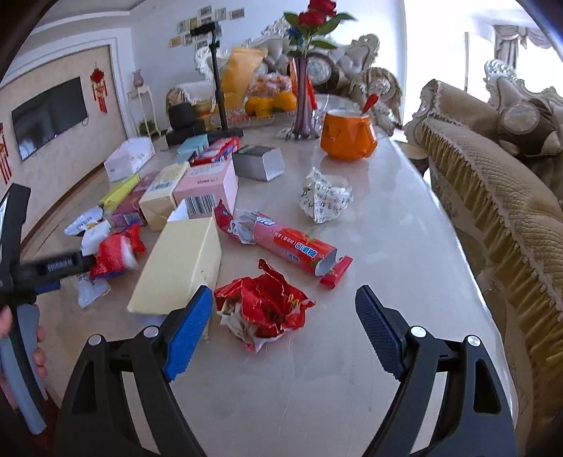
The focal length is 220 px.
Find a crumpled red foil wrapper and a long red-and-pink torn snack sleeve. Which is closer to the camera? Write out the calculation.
Crumpled red foil wrapper: at (264, 309), depth ~ 12.7 cm
Long red-and-pink torn snack sleeve: at (285, 242), depth ~ 18.3 cm
Depths: 12.7 < 18.3
Answer: crumpled red foil wrapper
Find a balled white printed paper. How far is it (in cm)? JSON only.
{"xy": [324, 198], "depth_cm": 21.0}
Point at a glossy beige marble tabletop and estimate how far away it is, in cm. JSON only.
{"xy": [368, 246], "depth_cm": 20.0}
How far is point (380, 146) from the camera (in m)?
0.423
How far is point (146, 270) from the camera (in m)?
0.129
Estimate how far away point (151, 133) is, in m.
2.807
